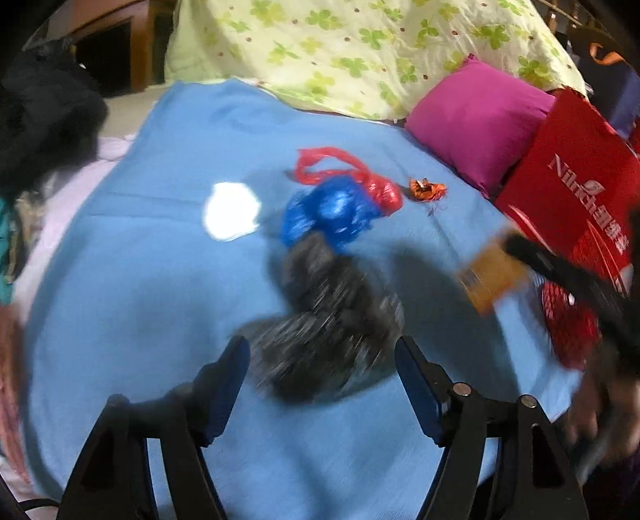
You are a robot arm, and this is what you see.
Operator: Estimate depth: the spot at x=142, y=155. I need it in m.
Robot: Looks like 0.338 metres.
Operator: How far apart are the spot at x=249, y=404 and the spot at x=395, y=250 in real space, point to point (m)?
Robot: Roughly 0.211 metres.
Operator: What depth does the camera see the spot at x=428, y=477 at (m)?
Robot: Estimated at 0.124 metres.
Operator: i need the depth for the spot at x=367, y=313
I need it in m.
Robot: About 0.152 metres from the camera.
